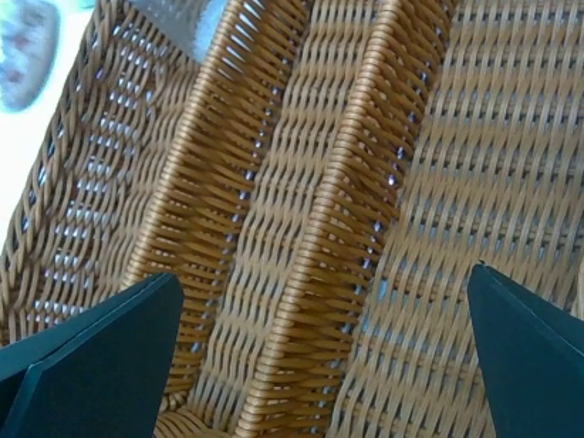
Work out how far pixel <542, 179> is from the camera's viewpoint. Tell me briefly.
Looks like 213 mm.

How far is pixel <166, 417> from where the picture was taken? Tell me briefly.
About 266 mm.

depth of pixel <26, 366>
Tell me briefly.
88 mm from the camera.

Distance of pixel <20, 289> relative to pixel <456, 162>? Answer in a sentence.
They're about 236 mm apart.

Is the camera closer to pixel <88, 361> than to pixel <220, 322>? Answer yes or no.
Yes.

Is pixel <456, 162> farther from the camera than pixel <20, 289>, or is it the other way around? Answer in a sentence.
I think pixel <20, 289>.

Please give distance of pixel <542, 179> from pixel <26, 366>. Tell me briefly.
approx 190 mm

